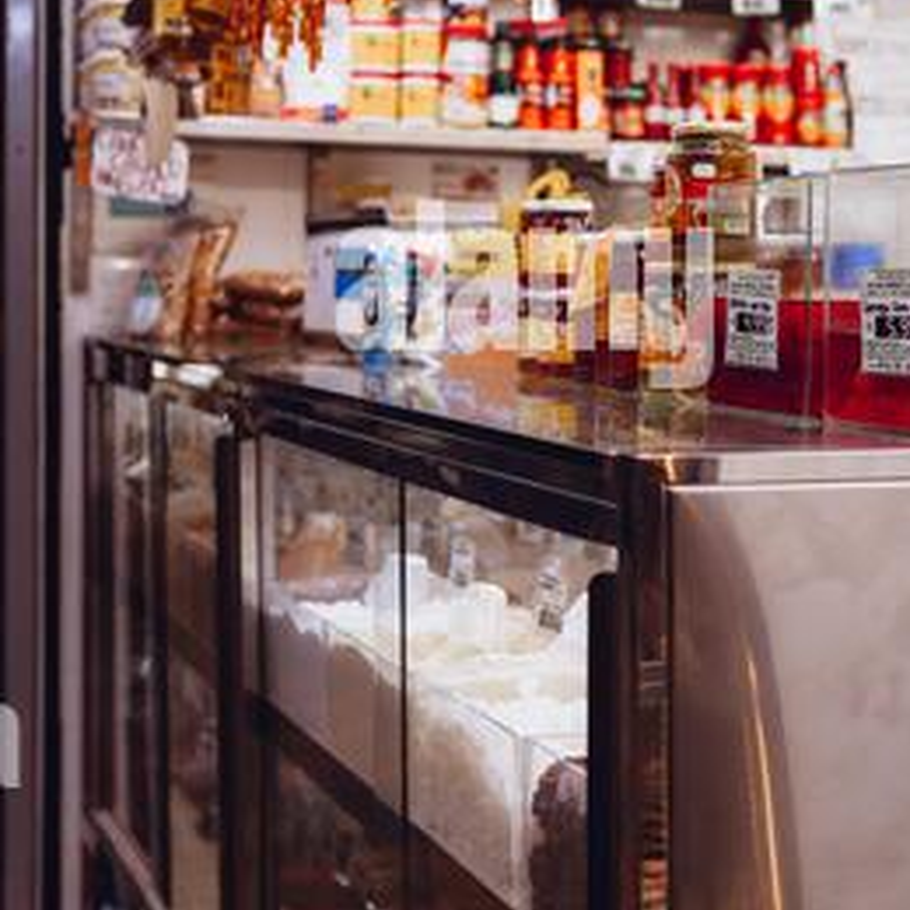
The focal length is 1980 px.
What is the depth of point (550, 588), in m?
1.824
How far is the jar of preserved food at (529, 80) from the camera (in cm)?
417.2
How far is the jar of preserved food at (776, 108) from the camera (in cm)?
441.4
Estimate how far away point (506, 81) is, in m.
4.105
